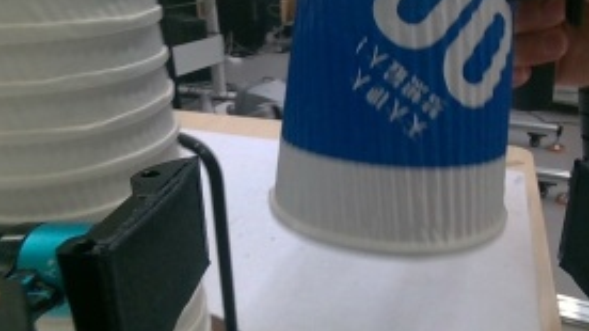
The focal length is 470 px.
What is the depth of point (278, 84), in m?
2.164
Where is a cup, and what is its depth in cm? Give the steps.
Location: (389, 178)
Opposite edges: (289, 81), (509, 91)
Span in pixels = √((509 - 289)² + (91 - 81)²) = 220 px
True span ≈ 5.9 cm
Distance = focal length × true span / span in pixels = 470 × 5.9 / 220 = 12.6 cm
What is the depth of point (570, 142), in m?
2.246
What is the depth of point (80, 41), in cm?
13.1
